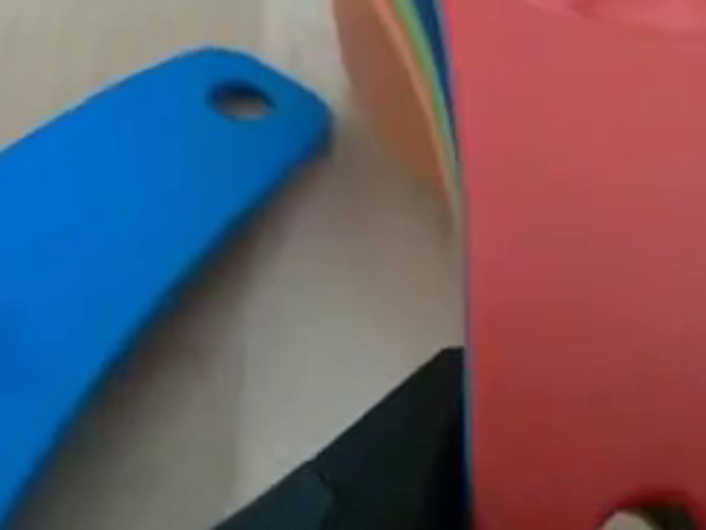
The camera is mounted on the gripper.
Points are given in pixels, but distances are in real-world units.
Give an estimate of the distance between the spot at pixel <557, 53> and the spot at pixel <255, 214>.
roughly 7.8 cm
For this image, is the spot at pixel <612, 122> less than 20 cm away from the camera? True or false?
true
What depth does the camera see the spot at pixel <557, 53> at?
roughly 8.0 cm
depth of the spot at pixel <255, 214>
roughly 15.0 cm
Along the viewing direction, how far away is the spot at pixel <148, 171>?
roughly 13.7 cm
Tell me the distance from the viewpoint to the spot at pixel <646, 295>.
roughly 7.4 cm
